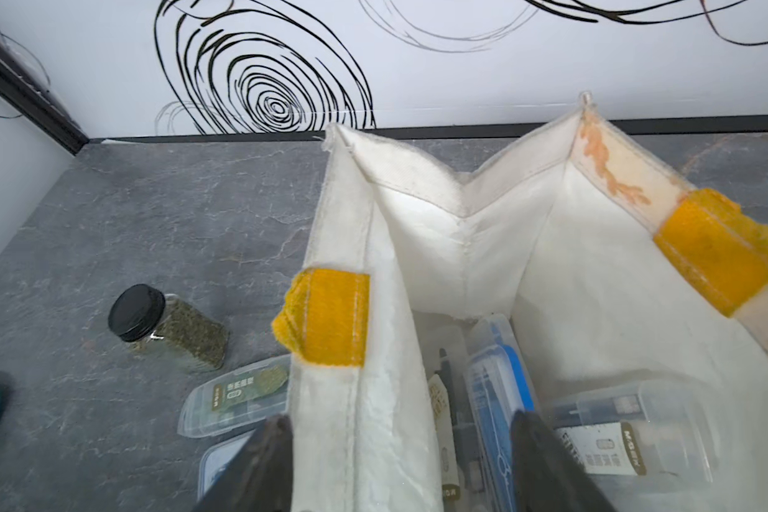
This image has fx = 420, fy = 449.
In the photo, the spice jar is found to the left of the gripper.
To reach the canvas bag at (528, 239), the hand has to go right.
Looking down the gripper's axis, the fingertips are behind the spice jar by 199 mm.
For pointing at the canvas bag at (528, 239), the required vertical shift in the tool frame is down.
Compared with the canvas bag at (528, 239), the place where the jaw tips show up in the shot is lower.
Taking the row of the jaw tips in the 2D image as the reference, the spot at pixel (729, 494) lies below it.
